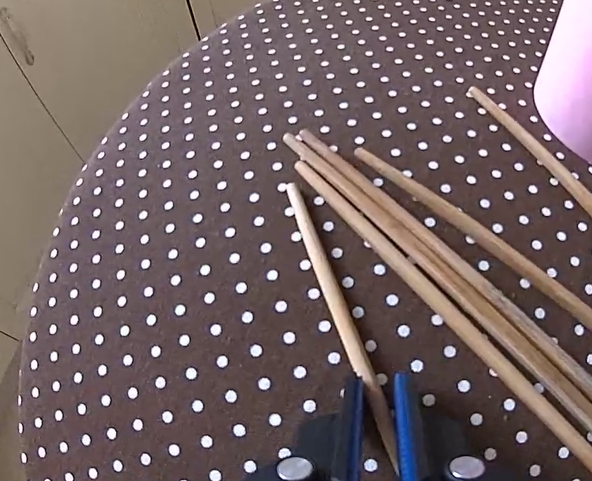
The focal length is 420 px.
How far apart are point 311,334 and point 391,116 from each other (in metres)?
0.102

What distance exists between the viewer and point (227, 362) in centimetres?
13.6

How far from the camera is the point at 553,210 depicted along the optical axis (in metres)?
0.144

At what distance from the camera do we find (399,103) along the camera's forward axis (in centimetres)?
18.3

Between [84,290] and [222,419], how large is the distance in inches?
3.19

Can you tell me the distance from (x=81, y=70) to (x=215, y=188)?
0.802 meters

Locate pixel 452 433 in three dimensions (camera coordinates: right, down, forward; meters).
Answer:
(0.034, 0.043, 0.083)

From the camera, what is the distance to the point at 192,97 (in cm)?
20.5

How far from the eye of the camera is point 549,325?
12.3cm

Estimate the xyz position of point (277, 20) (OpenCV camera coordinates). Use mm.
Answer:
(-16, -133, 233)

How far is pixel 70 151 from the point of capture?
0.830 metres

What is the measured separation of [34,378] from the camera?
144 millimetres

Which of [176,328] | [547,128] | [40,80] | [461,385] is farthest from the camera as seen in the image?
[40,80]

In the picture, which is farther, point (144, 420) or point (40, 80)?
point (40, 80)

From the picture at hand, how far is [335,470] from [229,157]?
137 millimetres

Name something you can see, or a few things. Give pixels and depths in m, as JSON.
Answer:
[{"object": "round bench", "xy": [151, 301], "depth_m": 0.151}]

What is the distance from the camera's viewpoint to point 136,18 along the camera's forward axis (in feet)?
2.675

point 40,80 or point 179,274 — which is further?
point 40,80
